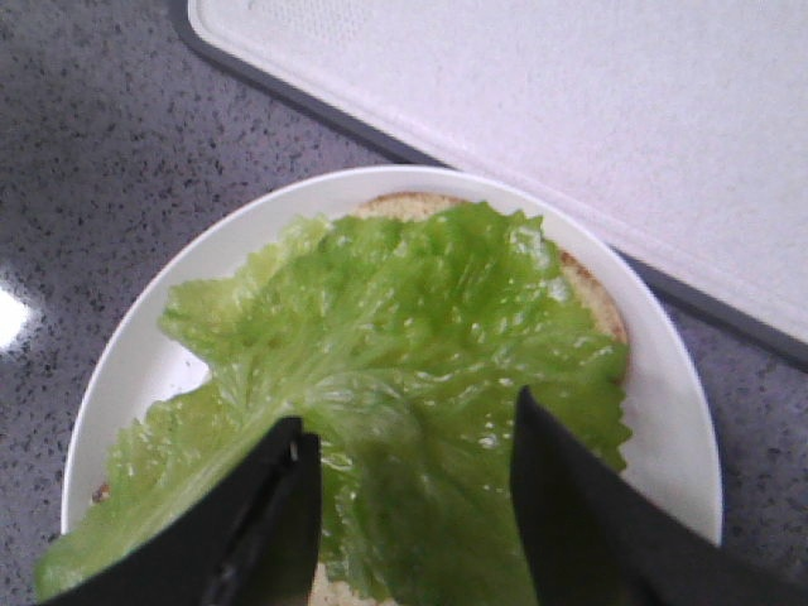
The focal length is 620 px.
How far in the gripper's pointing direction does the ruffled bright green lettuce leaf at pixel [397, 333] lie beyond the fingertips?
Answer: 2.2 in
